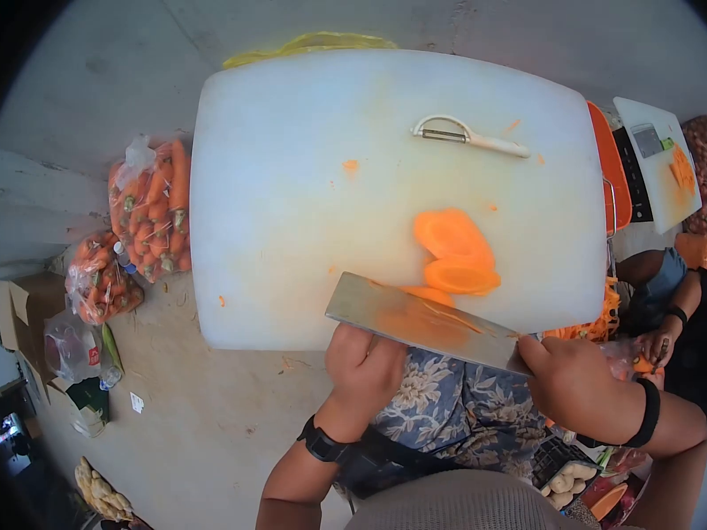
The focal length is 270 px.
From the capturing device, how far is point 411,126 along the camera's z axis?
262 mm

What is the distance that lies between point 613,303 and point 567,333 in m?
0.161

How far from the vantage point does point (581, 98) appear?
0.245m

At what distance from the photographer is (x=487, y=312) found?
28.6cm

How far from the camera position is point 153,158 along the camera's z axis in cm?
44.5

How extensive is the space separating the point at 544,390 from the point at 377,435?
236 millimetres

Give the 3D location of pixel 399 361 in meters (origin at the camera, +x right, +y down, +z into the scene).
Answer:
(0.043, 0.094, 0.250)

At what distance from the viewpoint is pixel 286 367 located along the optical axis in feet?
2.479

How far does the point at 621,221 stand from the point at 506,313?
18.03 inches

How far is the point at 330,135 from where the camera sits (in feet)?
0.880

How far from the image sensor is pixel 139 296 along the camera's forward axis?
703 millimetres

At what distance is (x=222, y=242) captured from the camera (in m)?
0.285

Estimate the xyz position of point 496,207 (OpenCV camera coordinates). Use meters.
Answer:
(0.159, -0.067, 0.271)

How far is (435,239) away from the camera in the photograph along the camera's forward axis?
262mm

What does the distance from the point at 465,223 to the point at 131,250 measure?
2.481 ft

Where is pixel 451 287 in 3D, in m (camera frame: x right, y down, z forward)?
(0.102, 0.023, 0.270)
